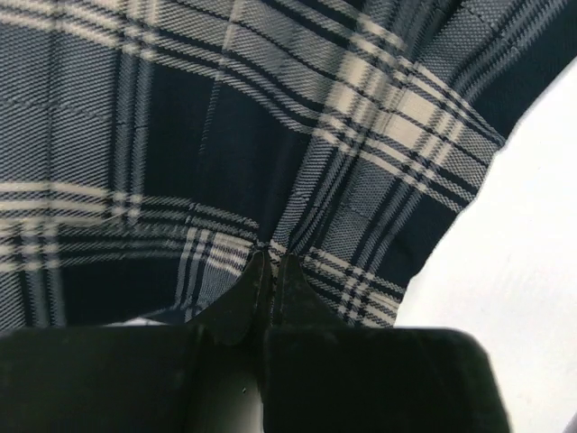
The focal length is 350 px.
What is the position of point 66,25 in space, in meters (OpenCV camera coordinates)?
(-0.073, -0.063, 0.113)

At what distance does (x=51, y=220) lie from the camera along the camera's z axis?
0.419 ft

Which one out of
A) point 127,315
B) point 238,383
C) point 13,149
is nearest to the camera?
point 238,383

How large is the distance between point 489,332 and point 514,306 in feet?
0.054

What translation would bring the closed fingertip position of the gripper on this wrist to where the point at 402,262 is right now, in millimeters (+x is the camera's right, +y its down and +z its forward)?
(54, 2, 4)

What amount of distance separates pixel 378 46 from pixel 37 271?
15.0 cm

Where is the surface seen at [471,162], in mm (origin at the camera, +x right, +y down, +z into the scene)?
(72, -24, 141)

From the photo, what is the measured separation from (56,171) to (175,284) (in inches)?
2.47

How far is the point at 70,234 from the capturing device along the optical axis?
0.131m

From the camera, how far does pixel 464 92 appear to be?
13.4cm

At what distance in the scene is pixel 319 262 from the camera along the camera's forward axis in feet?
0.497

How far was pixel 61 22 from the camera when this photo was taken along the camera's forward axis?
113 mm

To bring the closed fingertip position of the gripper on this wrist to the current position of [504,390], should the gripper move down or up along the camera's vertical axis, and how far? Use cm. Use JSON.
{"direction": "down", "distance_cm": 6.5}

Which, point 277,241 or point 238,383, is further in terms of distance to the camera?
point 277,241

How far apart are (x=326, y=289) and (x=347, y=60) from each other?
0.092 meters

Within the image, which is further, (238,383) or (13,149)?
(13,149)

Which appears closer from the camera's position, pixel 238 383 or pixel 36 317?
pixel 238 383

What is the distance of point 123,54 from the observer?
12.0 centimetres

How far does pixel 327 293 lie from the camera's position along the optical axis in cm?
15.3

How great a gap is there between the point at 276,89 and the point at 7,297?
12.4 cm

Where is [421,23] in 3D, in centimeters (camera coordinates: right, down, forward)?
(4.8, -7.2, 12.8)

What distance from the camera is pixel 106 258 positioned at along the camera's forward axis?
0.454ft

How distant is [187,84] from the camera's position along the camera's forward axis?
0.129 m

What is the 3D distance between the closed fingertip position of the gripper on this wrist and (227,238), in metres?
0.023

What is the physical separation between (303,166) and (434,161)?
0.171 ft

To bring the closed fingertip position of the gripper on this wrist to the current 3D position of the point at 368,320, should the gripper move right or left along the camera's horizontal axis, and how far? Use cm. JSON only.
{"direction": "right", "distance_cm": 4.0}

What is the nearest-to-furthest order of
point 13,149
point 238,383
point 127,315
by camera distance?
point 238,383 → point 13,149 → point 127,315
